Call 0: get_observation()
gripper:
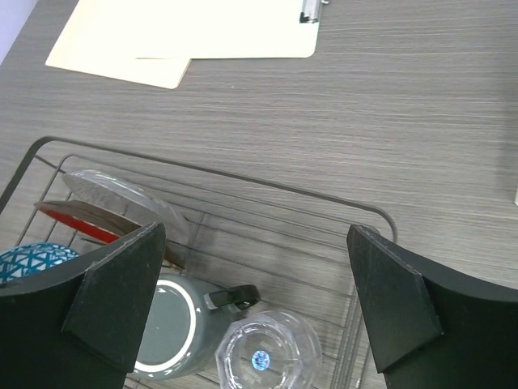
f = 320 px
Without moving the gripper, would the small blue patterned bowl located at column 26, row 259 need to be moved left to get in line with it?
No

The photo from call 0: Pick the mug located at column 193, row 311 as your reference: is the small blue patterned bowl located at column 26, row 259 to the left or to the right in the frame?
Left

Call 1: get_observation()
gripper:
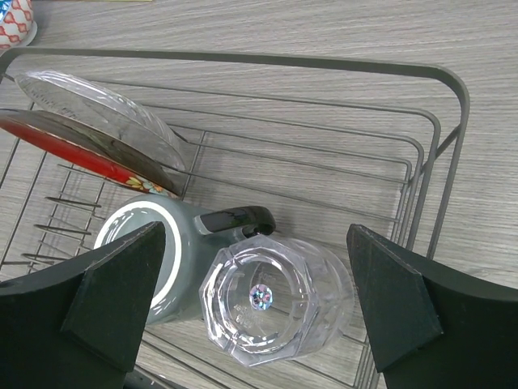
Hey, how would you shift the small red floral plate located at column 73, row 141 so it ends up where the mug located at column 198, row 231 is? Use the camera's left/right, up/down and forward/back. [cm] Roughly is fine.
Right 8 cm, then down 6 cm, then back 1 cm

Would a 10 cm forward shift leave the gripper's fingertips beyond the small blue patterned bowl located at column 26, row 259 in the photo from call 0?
Yes

